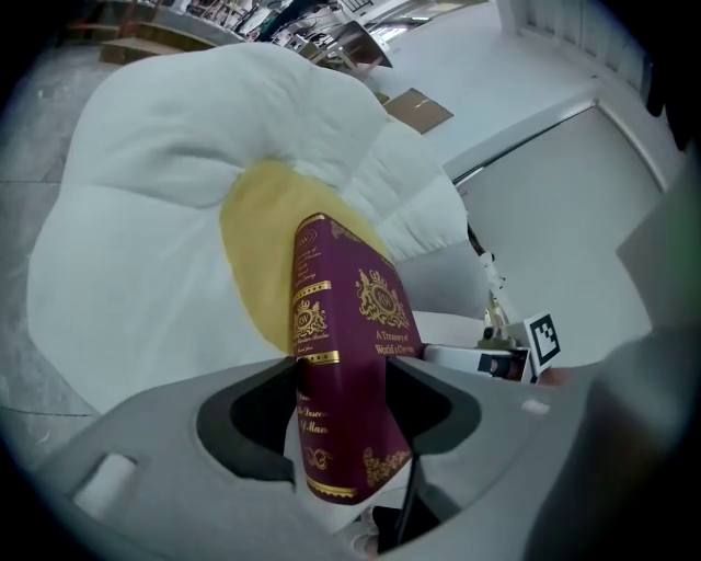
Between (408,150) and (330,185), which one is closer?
(330,185)

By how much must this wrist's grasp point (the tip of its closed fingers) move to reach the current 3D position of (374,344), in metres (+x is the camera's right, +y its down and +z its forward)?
(0.009, -0.006, 0.001)

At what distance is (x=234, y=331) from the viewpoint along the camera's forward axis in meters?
0.106

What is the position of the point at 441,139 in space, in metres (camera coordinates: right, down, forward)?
(0.682, -1.026, 0.927)

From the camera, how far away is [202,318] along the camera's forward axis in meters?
0.091

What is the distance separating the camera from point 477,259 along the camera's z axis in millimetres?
474

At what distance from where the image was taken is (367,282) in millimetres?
134

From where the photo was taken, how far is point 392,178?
0.411 m

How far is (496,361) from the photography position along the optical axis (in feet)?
0.412

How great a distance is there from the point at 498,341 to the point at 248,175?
35.2cm

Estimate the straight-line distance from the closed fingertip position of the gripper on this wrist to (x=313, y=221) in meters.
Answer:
0.117

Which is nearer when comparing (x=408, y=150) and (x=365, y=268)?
(x=365, y=268)

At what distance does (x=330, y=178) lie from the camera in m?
0.339

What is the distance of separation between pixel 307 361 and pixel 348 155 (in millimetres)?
423

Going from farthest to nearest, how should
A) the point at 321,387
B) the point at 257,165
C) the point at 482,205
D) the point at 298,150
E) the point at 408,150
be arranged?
the point at 482,205
the point at 408,150
the point at 298,150
the point at 257,165
the point at 321,387

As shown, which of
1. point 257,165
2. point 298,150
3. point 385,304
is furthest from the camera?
point 298,150

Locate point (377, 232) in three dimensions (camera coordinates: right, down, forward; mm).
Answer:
(74, -121, 438)

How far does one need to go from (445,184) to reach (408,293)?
1.316 feet

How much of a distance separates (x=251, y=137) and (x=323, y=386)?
26.4 cm

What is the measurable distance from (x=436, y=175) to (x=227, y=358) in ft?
2.133

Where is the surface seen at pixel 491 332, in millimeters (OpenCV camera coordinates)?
(186, 73, 174)

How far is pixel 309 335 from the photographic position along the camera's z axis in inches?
3.95

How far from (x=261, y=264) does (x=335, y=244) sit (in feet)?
0.210

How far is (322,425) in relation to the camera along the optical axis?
73 millimetres

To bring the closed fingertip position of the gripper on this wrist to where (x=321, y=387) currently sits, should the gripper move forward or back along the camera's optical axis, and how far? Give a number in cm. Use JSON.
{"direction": "back", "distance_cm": 2.8}

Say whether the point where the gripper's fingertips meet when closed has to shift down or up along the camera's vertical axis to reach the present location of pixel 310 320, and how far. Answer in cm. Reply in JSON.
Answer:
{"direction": "up", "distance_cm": 2.4}

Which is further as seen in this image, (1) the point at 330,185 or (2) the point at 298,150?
(1) the point at 330,185
